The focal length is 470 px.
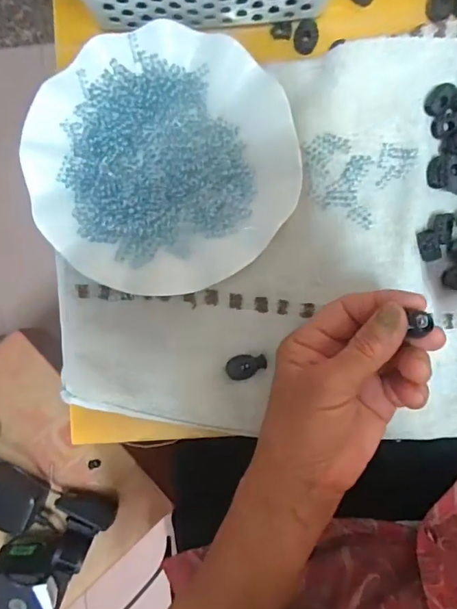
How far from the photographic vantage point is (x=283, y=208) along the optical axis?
316 millimetres

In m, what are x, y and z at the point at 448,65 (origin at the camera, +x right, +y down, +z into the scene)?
(0.152, -0.165, 0.323)

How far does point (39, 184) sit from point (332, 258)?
21.1 cm

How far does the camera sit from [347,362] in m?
0.25

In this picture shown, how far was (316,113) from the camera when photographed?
0.33 meters

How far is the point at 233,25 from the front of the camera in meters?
0.34

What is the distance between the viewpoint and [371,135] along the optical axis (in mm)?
333

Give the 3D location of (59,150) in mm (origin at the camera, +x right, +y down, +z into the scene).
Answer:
(-118, -107, 323)

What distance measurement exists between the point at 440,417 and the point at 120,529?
0.45 m

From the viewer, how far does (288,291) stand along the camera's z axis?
1.093 feet

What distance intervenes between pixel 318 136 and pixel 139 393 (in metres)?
0.22

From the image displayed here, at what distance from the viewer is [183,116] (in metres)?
0.33

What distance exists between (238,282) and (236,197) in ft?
0.20

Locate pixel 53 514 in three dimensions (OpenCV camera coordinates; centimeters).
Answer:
(-22.6, 27.2, 60.1)

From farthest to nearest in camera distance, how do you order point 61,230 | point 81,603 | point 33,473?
point 81,603, point 33,473, point 61,230

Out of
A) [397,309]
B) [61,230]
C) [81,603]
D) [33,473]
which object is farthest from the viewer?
[81,603]

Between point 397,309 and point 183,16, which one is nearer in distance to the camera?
point 397,309

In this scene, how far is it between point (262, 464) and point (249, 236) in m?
0.15

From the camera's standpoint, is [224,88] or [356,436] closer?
[356,436]

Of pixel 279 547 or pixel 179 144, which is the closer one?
pixel 279 547

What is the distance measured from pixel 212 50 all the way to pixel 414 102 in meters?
0.15

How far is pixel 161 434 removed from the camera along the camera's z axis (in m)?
0.33

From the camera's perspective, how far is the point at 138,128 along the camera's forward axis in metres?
0.33
